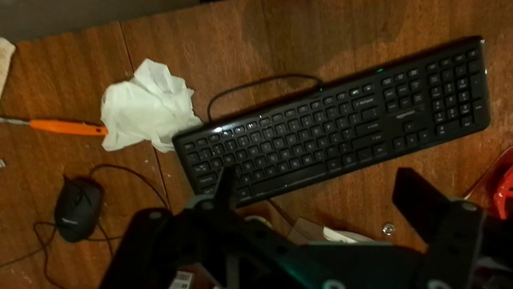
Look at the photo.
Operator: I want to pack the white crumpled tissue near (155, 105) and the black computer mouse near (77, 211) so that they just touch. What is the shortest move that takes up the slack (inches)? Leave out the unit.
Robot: 2
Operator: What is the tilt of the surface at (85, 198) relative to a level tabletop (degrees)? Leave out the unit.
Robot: 14
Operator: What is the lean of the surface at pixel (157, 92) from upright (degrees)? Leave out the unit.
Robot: 79
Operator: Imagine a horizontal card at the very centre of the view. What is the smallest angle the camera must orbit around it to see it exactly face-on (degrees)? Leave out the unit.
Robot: 13
